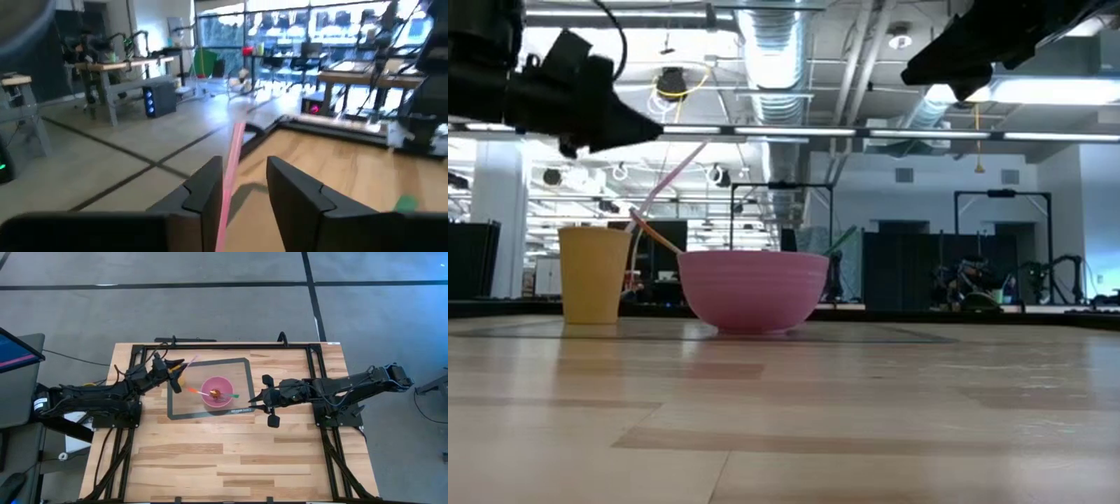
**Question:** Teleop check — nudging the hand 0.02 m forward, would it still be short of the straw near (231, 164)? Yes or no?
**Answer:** Yes

